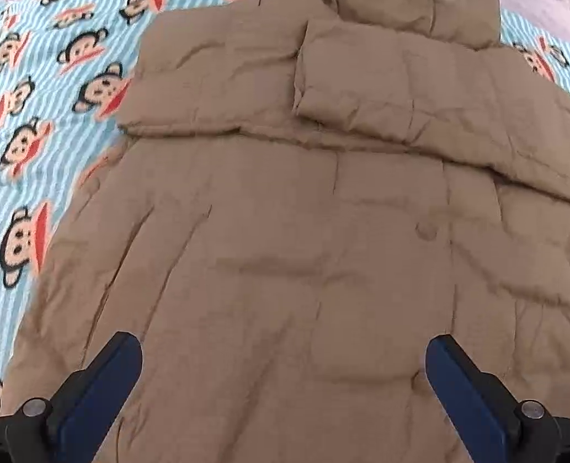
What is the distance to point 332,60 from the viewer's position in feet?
0.90

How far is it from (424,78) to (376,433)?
0.28 metres

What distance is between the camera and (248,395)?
0.18 meters

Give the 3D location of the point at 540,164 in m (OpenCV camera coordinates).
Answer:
(0.236, -0.063, 0.247)

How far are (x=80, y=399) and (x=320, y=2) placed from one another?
1.287 feet

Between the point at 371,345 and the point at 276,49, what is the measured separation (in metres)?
0.26

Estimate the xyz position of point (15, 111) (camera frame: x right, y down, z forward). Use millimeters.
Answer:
(-335, -152, 306)

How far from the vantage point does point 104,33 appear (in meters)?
0.35

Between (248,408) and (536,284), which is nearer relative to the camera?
(248,408)

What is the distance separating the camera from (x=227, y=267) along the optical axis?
21.3 centimetres

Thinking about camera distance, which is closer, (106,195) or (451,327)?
(451,327)

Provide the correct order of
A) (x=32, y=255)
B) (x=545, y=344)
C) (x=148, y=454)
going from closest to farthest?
(x=148, y=454) < (x=545, y=344) < (x=32, y=255)

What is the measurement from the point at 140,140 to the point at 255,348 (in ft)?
0.64

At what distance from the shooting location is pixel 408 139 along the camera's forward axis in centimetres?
25.5

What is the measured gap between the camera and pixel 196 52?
286 mm

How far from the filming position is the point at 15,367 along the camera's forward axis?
17.2 centimetres

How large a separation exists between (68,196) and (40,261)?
65 mm

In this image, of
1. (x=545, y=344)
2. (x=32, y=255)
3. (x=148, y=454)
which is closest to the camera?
(x=148, y=454)

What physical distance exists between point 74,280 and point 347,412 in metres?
0.20

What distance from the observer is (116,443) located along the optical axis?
162mm

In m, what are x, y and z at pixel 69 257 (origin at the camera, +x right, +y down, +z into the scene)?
(-0.155, 0.018, 0.210)

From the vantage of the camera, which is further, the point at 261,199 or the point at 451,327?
the point at 261,199

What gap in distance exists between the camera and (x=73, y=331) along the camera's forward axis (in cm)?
19.3
